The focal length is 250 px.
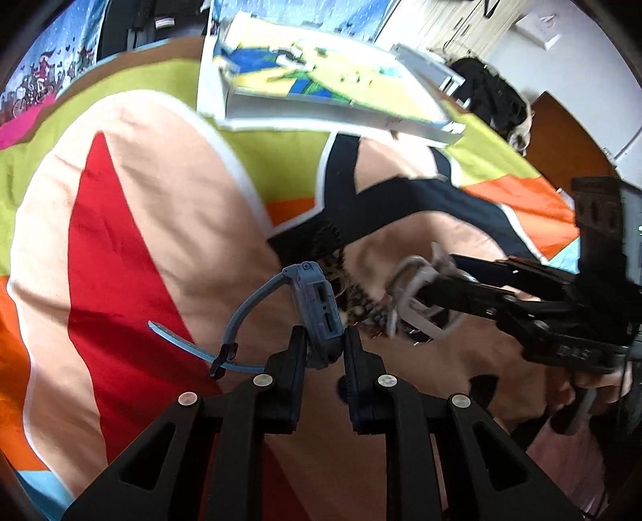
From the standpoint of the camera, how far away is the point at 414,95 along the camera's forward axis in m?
0.342

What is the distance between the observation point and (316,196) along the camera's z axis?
8.97 inches

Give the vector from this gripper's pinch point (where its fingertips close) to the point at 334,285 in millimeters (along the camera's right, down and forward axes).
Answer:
(11, -20, 95)

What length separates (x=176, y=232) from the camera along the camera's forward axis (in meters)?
0.171

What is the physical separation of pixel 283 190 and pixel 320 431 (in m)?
0.201

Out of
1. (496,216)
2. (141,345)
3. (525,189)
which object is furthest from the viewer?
(525,189)

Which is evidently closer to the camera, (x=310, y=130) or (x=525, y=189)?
(x=310, y=130)

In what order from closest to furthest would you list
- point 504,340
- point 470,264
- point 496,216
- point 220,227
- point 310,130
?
point 470,264 < point 220,227 < point 310,130 < point 504,340 < point 496,216

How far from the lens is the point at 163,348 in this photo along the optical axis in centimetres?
14.4

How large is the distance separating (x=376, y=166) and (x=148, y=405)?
0.305m

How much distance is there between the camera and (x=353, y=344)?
102 millimetres

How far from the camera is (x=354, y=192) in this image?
0.795 ft

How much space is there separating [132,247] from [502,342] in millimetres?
411

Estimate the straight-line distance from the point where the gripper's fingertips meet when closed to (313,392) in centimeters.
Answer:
6.0

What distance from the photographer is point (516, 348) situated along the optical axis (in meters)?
0.240

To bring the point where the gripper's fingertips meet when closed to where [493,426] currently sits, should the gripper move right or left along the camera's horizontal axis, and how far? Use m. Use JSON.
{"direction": "right", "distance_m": 0.051}

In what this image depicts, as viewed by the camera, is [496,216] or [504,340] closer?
[504,340]

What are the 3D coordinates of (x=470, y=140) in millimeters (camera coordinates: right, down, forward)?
(285, -251, 365)

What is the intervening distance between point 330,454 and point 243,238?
184 mm

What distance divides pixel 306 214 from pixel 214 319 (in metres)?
0.124

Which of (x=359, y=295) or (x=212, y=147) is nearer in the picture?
(x=212, y=147)

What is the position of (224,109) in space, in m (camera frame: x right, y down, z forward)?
(-0.089, -0.147, 0.177)

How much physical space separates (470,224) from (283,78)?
32.1 cm

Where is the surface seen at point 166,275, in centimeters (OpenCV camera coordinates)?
(-12.1, 0.4, 16.3)

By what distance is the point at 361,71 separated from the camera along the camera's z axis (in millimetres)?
302

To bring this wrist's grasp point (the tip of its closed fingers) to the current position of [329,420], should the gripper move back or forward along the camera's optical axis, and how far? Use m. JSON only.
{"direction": "forward", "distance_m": 0.021}

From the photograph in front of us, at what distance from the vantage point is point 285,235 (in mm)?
217
